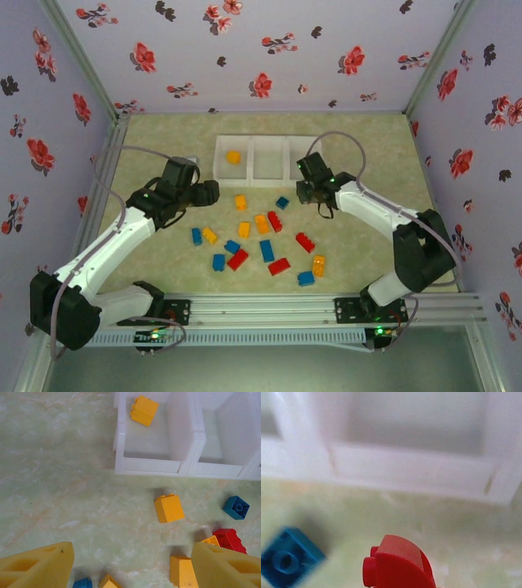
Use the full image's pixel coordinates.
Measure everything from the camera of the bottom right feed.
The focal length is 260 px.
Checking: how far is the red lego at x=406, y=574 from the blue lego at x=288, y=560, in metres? Roughly 0.118 metres in a straight line.
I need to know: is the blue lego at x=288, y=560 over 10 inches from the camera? No
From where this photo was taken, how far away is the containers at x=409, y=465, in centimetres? Roughly 14.3 centimetres.
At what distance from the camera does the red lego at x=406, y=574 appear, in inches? 2.9 inches from the camera.
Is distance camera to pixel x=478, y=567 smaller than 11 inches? Yes
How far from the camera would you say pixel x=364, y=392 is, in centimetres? The camera is 19.4 centimetres from pixel x=364, y=392.
